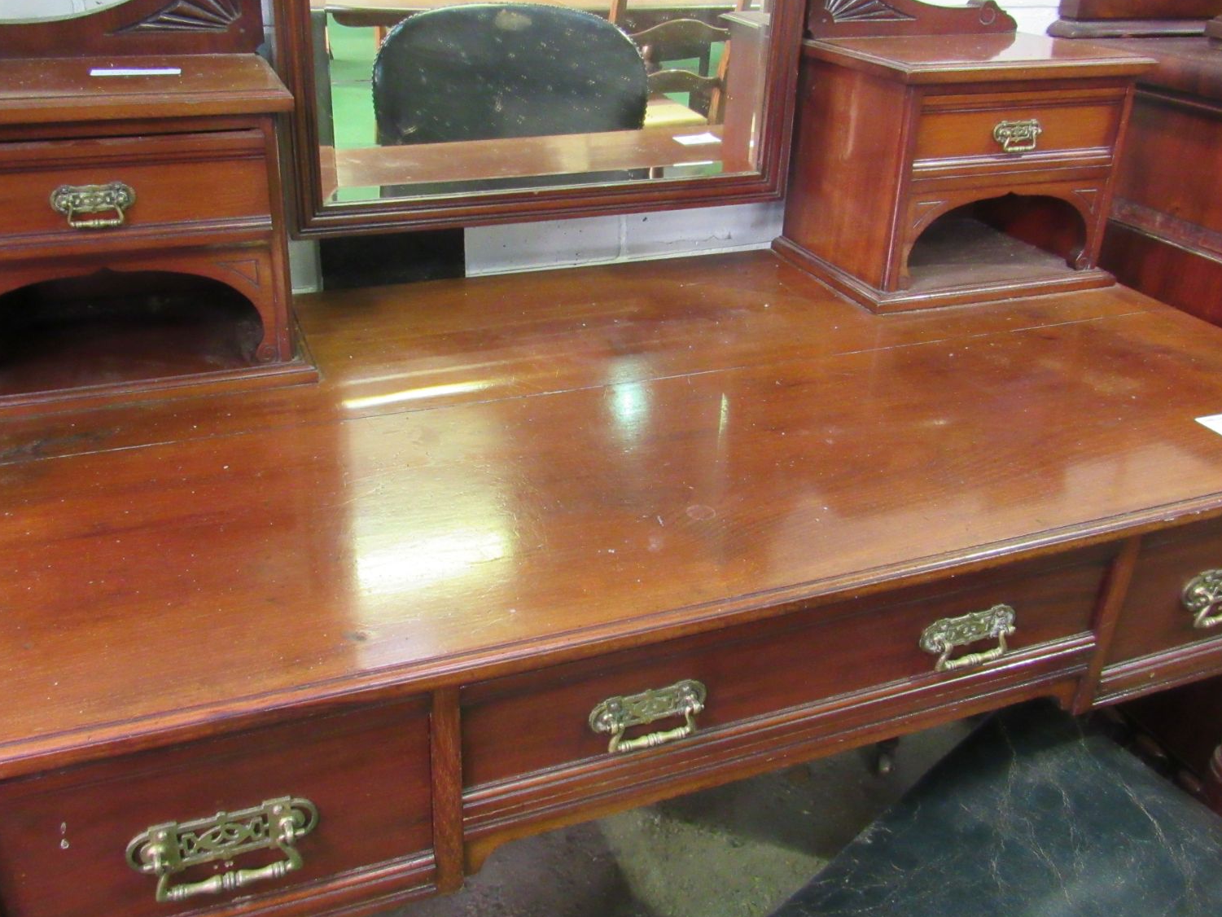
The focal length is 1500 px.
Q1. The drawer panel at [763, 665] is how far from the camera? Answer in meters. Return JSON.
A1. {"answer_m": 1.047}

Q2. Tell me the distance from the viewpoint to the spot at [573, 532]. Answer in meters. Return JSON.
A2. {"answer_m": 1.023}

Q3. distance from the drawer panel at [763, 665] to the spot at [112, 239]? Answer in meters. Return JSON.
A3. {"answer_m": 0.569}

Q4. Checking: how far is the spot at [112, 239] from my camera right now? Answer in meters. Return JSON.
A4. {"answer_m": 1.114}

